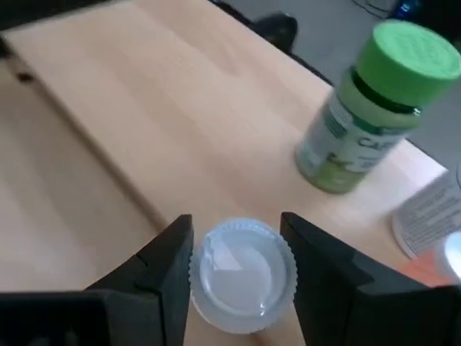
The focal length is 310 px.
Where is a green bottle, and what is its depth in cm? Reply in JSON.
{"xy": [376, 106], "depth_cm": 14.7}
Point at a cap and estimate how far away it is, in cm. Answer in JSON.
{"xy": [243, 251], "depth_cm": 8.7}
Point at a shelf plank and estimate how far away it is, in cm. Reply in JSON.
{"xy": [183, 86], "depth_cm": 24.2}
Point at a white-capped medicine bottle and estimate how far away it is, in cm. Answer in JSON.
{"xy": [243, 274], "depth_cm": 8.5}
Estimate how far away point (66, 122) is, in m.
0.260
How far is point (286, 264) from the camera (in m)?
0.088
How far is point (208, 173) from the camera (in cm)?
20.1
